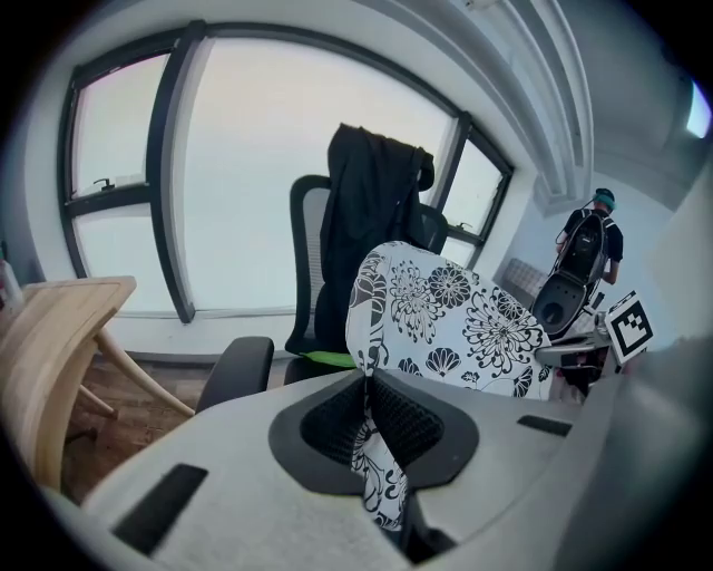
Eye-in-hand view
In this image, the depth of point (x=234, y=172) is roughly 23.9 in.
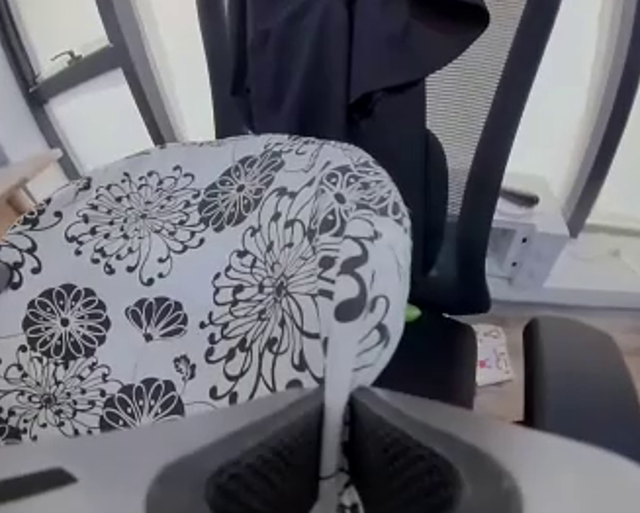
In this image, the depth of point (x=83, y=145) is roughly 53.8 in.
